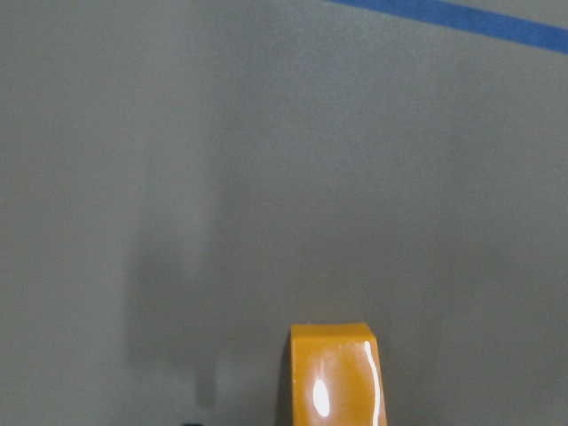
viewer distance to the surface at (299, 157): 6.7 in
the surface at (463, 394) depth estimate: 6.7 in
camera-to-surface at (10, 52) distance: 6.7 in
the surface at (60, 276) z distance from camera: 6.7 in
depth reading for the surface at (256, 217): 6.7 in
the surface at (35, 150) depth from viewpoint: 6.7 in
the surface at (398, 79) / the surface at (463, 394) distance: 5.2 in
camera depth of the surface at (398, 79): 6.7 in
